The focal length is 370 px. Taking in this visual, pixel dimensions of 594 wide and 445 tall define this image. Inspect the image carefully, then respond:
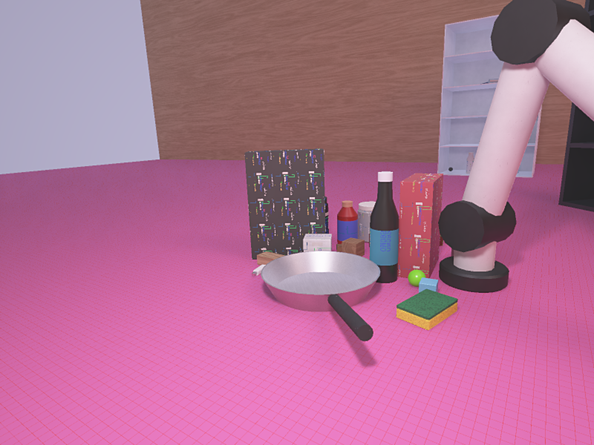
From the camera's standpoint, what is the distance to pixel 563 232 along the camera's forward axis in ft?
3.595

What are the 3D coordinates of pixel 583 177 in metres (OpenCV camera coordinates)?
(1.117, -0.175, 1.441)

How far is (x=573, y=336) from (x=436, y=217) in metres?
0.331

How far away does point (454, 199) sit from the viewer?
1.660 metres

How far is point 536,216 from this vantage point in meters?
1.300

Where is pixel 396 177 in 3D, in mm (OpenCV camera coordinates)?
(663, -298, 2458)

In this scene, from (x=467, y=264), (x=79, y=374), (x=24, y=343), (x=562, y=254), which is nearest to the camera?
(x=79, y=374)

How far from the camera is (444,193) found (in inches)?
70.74

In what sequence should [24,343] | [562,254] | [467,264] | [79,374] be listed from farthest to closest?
[562,254]
[467,264]
[24,343]
[79,374]

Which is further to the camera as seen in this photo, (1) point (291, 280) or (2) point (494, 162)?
(1) point (291, 280)

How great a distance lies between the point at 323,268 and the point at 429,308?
0.288m

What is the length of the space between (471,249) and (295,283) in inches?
14.02

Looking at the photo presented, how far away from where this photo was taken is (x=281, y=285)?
0.781 meters

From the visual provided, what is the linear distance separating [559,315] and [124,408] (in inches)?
26.79

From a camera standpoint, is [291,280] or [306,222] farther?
[306,222]

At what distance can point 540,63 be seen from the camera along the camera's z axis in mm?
576

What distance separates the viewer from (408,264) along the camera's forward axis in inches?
31.41

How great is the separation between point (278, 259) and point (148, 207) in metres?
1.139

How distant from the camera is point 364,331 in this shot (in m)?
0.473

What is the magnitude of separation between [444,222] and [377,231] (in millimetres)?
135

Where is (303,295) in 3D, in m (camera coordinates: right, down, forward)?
(0.011, 0.127, 0.645)

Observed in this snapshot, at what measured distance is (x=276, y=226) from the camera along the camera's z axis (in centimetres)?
94.0
